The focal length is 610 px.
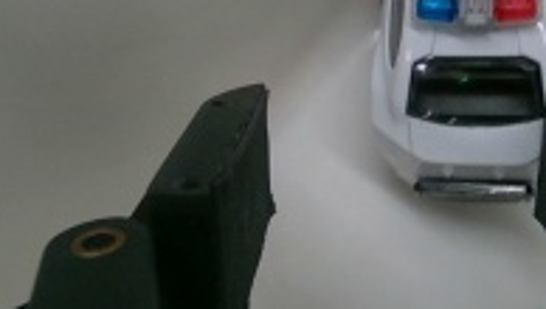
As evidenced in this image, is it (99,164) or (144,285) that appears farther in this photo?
(99,164)

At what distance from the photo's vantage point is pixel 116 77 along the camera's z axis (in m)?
0.105

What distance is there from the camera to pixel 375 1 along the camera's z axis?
0.142m

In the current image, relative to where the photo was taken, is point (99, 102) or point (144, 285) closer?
point (144, 285)

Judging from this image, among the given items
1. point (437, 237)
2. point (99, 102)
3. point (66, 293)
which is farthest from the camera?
point (437, 237)

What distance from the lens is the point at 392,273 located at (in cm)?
13.3

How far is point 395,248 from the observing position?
134 mm

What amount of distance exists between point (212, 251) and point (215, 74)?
5.6 cm

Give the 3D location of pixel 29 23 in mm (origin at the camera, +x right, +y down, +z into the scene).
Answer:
(-33, -18, 87)

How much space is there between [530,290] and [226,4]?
84 millimetres

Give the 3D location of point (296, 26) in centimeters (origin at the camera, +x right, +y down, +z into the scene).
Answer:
(0.5, -2.8, 13.2)

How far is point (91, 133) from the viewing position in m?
0.109

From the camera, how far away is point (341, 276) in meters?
0.136

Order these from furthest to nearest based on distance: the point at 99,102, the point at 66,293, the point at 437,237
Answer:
the point at 437,237 → the point at 99,102 → the point at 66,293

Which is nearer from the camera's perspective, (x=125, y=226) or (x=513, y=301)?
(x=125, y=226)

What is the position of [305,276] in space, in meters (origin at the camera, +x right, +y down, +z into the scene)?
(0.008, 0.027, 0.138)

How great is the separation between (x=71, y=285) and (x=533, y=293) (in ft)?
0.313

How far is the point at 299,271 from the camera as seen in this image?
13.9cm

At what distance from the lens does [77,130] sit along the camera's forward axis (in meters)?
0.106

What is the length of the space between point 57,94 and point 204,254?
41mm

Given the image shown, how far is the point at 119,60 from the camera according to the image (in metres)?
0.103
